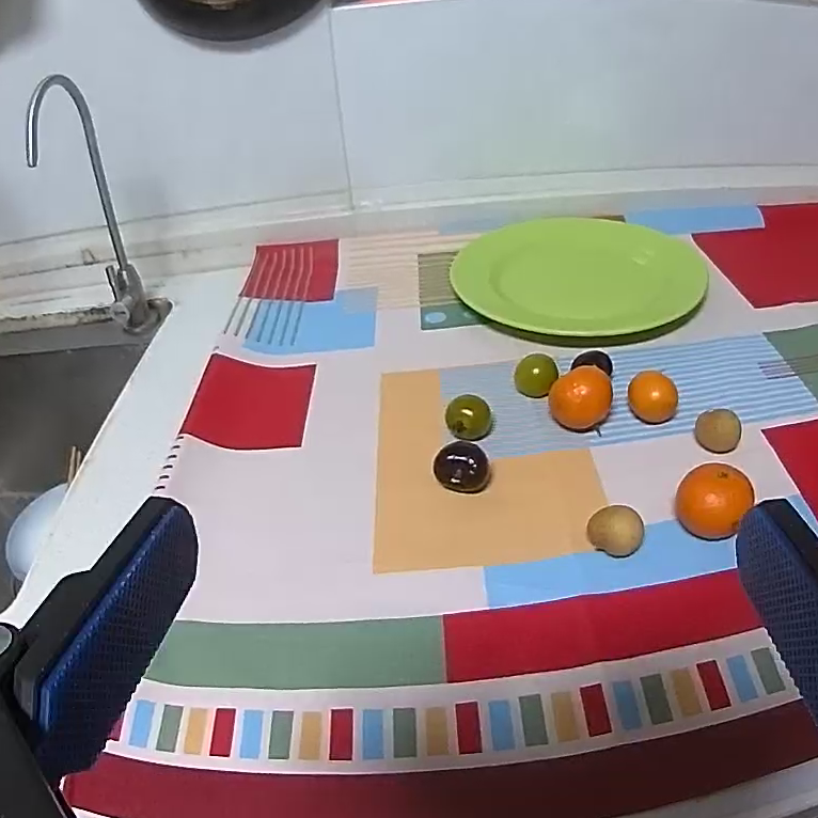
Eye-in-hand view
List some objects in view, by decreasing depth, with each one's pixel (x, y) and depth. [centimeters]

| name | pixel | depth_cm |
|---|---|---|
| green plate | [577, 278] | 56.2 |
| green fruit | [534, 376] | 42.1 |
| green fruit | [468, 417] | 38.6 |
| dark purple fruit | [459, 466] | 34.8 |

